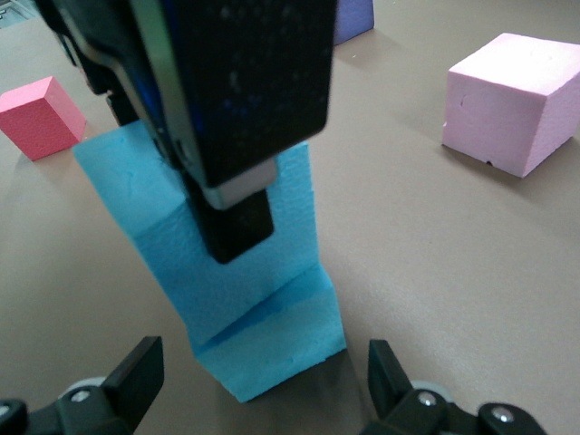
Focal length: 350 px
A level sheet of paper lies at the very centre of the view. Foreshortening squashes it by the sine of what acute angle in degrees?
46°.
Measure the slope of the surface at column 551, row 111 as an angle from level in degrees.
88°.
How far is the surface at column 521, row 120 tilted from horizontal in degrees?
88°.
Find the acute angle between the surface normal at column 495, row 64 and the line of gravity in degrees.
1°.
